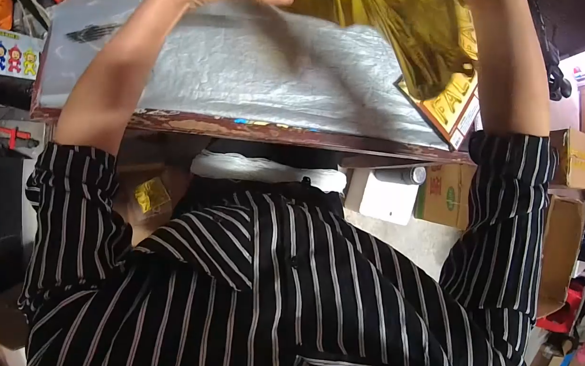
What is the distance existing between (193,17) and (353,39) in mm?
280

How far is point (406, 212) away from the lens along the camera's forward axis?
110.1cm

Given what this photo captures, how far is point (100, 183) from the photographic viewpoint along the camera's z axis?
0.244 meters

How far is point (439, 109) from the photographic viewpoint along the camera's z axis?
18.76 inches

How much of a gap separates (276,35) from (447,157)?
0.379 metres

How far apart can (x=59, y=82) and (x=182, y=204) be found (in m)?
0.339

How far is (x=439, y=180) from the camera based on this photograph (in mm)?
1125

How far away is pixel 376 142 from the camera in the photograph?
0.462 meters

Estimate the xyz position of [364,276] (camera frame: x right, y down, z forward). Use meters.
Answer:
(0.064, 0.080, 0.238)

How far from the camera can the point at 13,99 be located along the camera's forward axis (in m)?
0.749

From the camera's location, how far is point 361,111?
46.4 cm

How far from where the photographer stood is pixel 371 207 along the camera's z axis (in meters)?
1.067

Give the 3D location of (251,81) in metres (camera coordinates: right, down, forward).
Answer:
(-0.061, -0.159, 0.435)

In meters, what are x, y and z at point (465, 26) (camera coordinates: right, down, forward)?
(0.148, -0.117, 0.182)

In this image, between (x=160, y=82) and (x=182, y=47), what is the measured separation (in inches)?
2.66

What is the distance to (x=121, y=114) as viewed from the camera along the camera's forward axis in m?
0.261
